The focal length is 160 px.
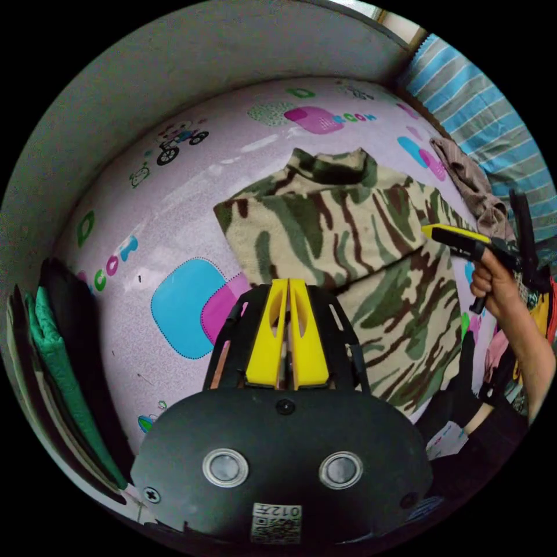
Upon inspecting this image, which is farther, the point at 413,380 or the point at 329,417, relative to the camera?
the point at 413,380

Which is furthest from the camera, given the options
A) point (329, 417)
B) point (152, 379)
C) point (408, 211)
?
point (408, 211)

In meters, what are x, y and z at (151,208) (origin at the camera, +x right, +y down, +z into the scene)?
(-0.225, -0.130, 0.215)

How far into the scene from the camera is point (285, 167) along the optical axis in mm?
217

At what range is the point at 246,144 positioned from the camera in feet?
0.777

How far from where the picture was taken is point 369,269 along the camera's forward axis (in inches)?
8.72

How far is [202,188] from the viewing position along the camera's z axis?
0.223m

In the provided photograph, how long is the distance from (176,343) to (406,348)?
1.217 ft

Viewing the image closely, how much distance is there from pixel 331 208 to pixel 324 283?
11.4 cm

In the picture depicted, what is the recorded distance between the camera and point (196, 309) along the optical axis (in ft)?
0.686

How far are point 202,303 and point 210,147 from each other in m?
0.289

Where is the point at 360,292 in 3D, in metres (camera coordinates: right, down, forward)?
(0.116, 0.012, 0.220)

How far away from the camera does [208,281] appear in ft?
0.699

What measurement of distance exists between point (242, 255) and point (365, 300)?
183 mm

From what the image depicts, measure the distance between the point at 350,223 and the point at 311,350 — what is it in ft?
0.710

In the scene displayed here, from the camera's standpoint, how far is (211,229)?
21.9 cm

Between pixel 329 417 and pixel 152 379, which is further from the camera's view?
pixel 152 379

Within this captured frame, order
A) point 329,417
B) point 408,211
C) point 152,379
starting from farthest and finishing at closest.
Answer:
1. point 408,211
2. point 152,379
3. point 329,417

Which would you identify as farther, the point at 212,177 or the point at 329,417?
the point at 212,177

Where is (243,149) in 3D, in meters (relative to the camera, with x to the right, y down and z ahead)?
(-0.066, -0.242, 0.235)

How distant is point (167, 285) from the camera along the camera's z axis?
0.208 metres

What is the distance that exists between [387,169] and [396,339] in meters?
0.321

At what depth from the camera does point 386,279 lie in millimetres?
226
